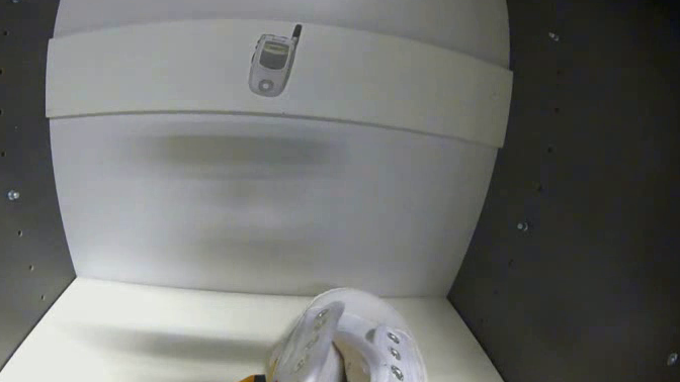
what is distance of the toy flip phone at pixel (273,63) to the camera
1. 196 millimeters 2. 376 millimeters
1.
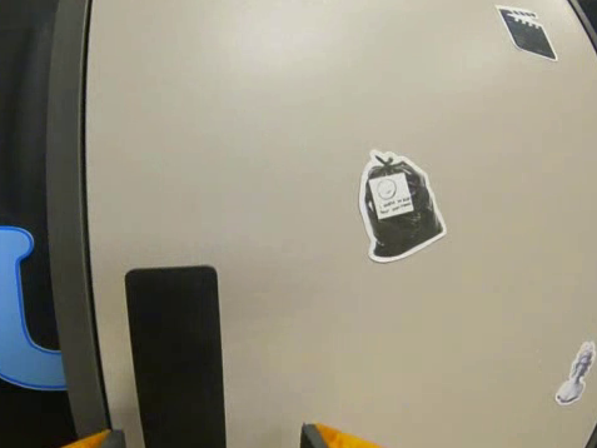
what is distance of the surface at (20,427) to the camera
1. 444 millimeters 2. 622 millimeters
1.
